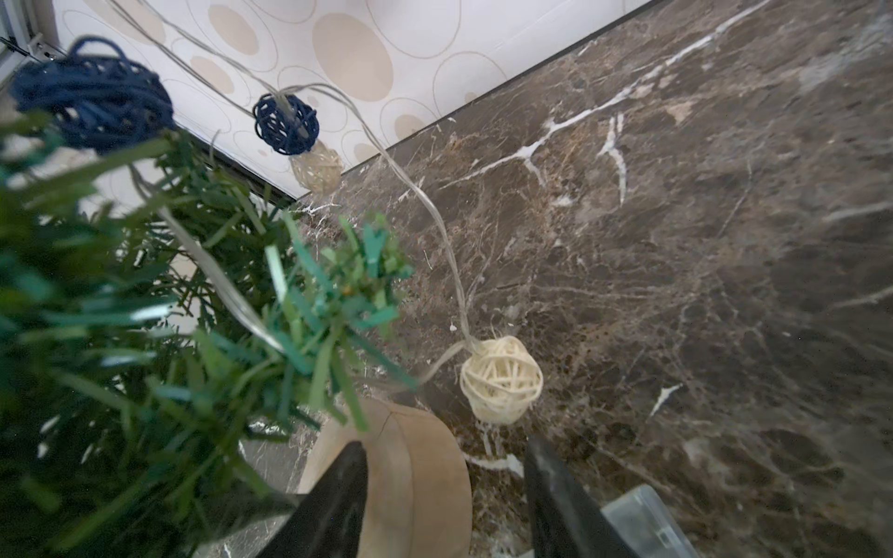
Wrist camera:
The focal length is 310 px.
The blue ball at <107, 99> — how far ahead of the fingertips along the approach axis?
=> Approx. 0.028 meters
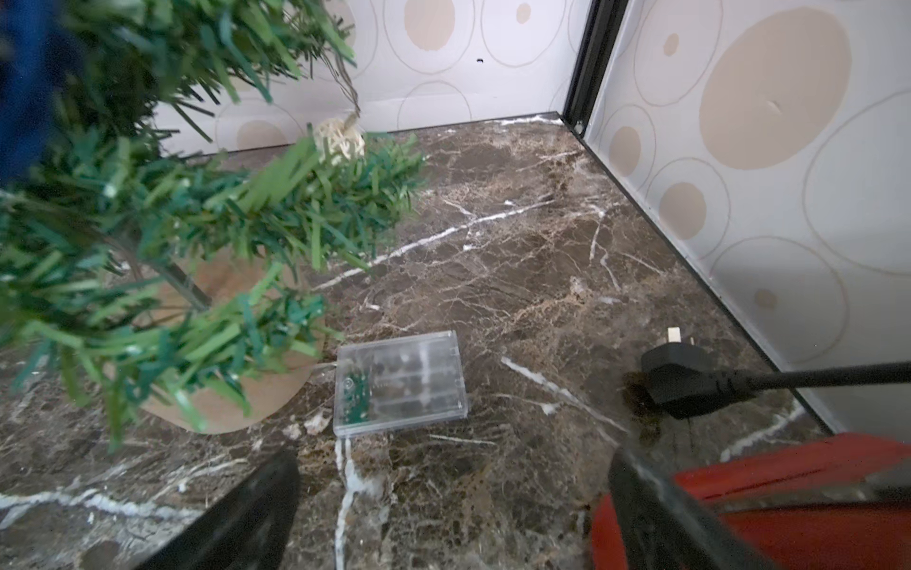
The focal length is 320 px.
The tree at <109, 200> — how far ahead of the fingertips along the approach axis?
=> Approx. 0.026 meters
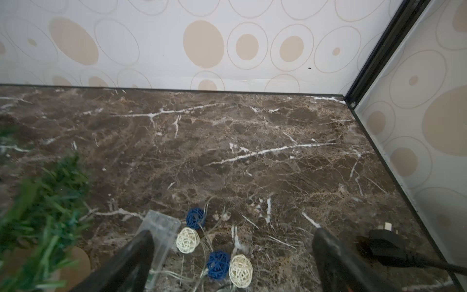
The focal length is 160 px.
The blue ball at <219, 258> — how far ahead of the fingertips along the approach axis?
=> Approx. 0.062 meters
